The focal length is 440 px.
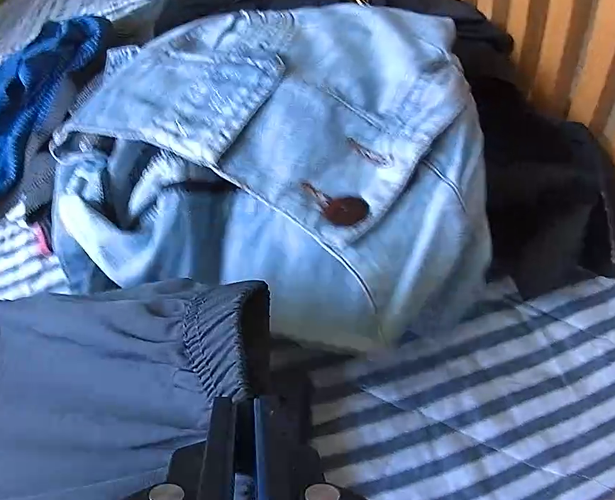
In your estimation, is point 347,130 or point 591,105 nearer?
point 347,130

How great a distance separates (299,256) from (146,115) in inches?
5.12

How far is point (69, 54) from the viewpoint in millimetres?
383

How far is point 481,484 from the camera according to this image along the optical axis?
19.9 centimetres

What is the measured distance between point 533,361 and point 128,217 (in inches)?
10.43

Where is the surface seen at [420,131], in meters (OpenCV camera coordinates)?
(0.063, -0.065, 0.227)

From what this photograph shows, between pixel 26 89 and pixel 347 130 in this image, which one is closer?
pixel 347 130

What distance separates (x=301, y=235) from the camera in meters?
0.22

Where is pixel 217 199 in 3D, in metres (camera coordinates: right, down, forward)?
(-0.051, -0.029, 0.242)

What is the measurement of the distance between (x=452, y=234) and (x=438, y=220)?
1.0 cm

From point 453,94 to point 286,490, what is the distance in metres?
0.22

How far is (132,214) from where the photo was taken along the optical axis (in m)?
0.25

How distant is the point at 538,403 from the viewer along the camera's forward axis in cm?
21.9

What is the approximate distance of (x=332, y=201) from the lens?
8.65 inches

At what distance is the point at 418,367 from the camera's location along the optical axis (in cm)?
24.2

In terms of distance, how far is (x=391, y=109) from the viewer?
0.781ft

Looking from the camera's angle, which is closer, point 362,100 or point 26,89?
point 362,100

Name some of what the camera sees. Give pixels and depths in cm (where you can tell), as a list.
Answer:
- gathered elastic waistband (221, 336)
- bed (491, 407): 22.3 cm
